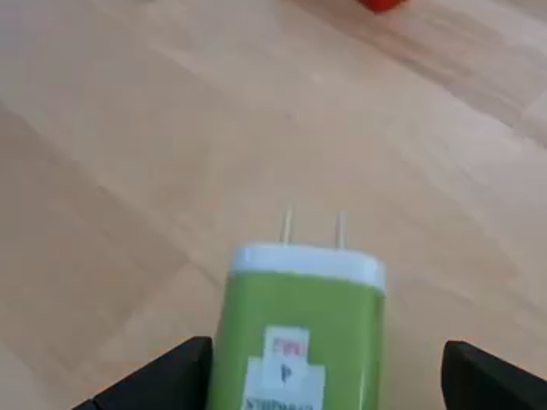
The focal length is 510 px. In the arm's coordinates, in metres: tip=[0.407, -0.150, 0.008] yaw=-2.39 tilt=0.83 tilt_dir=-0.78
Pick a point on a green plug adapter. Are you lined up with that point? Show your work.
Green plug adapter: at (299, 358)
Spot straight below the gripper: (325, 360)
Offset right in the image ≈ -0.005 m
Offset up in the image ≈ -0.007 m
Image right, in the arm's axes = (cos(yaw), sin(yaw)) = (cos(-2.39), sin(-2.39)) = (-0.731, -0.683)
Image up, in the arm's axes = (-sin(yaw), cos(yaw)) = (0.683, -0.731)
Move = offset right * image right + offset up * image up = -0.005 * (-0.731, -0.683) + (-0.007) * (0.683, -0.731) = (-0.001, 0.009) m
Target = tip + move = (0.407, -0.150) + (-0.001, 0.009) = (0.406, -0.141) m
Distance to move = sqrt((-0.001)^2 + 0.009^2) = 0.009 m
Lined up (within 0.02 m)? 0.009 < 0.02, so yes
